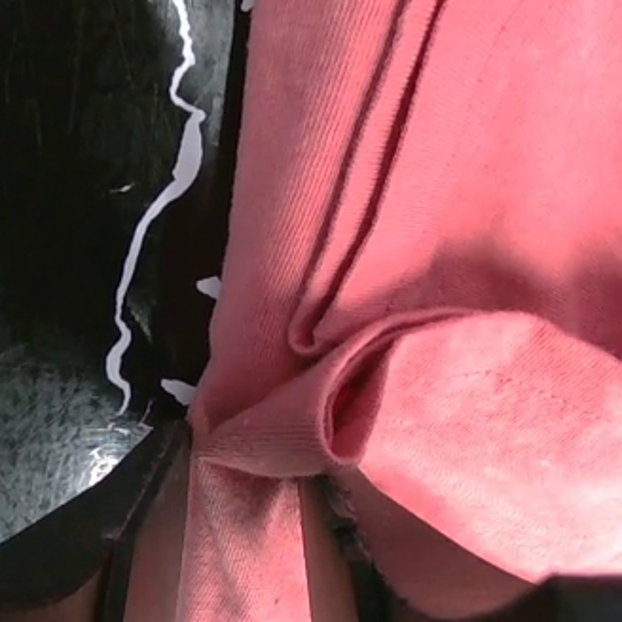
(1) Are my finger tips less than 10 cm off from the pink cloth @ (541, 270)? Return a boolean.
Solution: true
